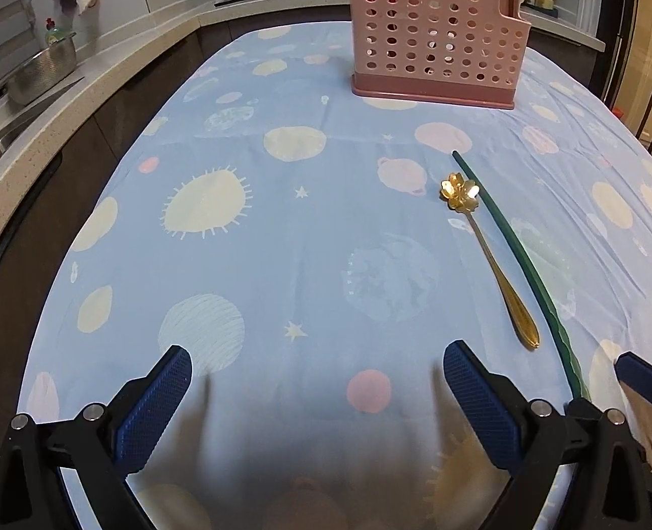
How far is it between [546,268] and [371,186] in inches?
4.92

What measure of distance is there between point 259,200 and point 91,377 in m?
0.156

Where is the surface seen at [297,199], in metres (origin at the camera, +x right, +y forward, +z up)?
(-0.018, 0.195, 0.042)

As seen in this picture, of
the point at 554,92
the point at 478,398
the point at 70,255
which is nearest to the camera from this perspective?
the point at 478,398

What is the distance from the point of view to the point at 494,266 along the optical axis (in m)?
0.158

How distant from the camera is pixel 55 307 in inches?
6.22

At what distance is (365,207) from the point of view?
0.188 meters

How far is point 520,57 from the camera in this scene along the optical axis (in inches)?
8.56

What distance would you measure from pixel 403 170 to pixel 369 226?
0.059 metres

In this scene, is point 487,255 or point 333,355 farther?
point 487,255

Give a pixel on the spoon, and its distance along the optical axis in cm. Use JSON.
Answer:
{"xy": [491, 259], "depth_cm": 16.0}

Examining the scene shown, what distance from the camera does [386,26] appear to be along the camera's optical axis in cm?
21.6

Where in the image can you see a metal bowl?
(42,73)

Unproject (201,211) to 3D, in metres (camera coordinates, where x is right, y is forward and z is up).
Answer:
(-0.084, 0.197, 0.036)

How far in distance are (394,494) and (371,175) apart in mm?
187

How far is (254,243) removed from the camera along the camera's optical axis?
177mm

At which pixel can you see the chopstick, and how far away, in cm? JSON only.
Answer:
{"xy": [516, 249], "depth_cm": 16.1}

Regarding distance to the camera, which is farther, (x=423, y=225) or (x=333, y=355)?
(x=423, y=225)

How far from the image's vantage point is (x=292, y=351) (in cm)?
14.0

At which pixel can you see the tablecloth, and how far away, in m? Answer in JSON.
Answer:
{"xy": [264, 239], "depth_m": 0.178}

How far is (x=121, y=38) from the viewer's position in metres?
0.581
